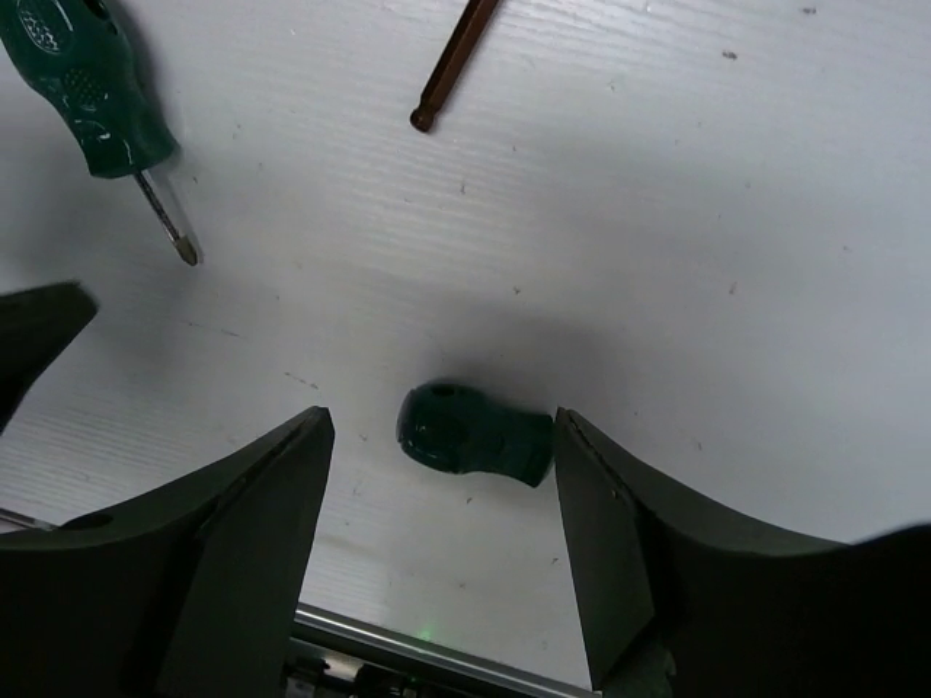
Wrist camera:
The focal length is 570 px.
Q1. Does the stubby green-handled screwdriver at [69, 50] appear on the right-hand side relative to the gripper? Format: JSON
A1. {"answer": false}

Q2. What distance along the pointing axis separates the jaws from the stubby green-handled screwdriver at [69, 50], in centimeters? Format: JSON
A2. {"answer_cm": 10.0}

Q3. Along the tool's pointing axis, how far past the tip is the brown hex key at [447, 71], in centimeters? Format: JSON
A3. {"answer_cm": 10.0}

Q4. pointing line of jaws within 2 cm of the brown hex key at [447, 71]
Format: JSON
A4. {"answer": false}

